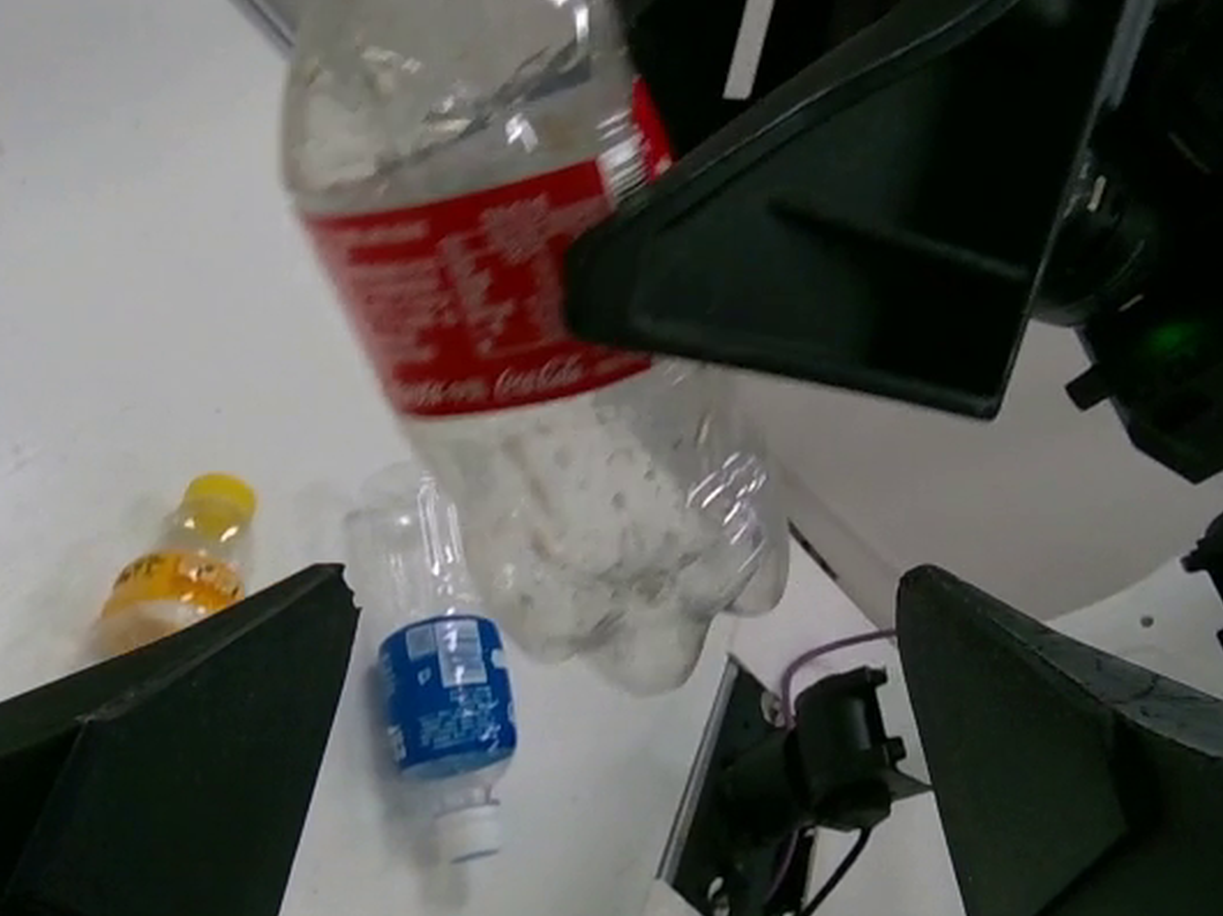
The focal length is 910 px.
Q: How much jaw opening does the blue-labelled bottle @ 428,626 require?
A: around 6 cm
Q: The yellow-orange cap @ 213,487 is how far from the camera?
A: around 42 cm
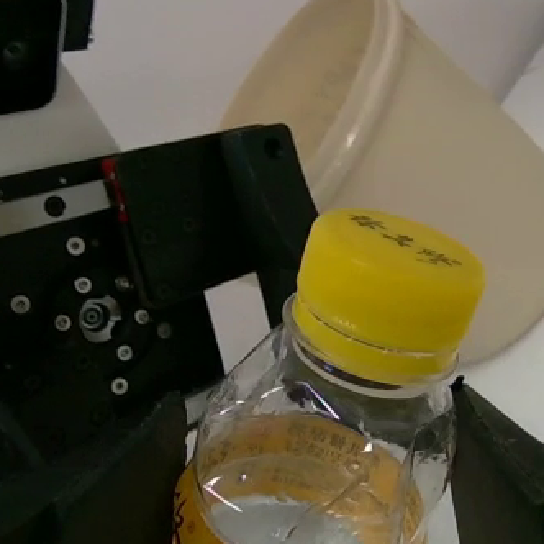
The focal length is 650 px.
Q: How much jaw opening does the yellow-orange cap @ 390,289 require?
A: around 3 cm
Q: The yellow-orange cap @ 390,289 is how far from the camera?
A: around 11 cm
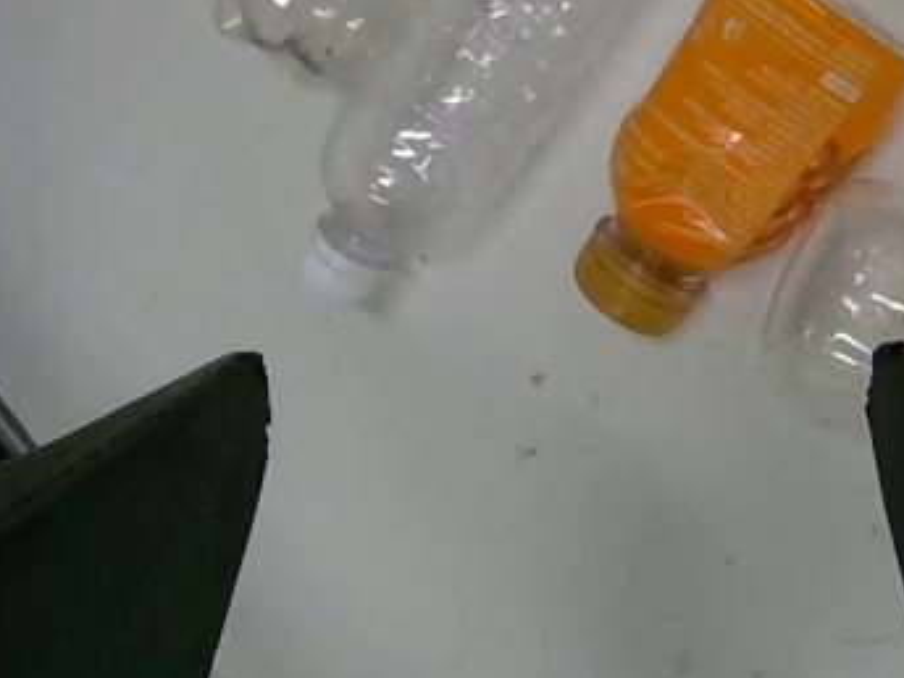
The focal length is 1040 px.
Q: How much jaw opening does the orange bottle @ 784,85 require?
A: around 6 cm
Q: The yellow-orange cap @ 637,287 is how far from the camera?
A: around 32 cm
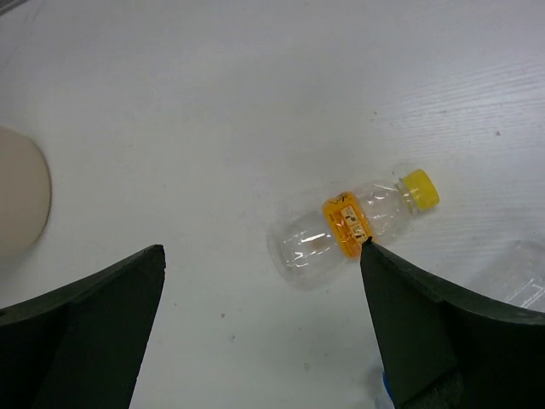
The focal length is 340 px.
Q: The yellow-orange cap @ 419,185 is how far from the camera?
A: around 27 cm
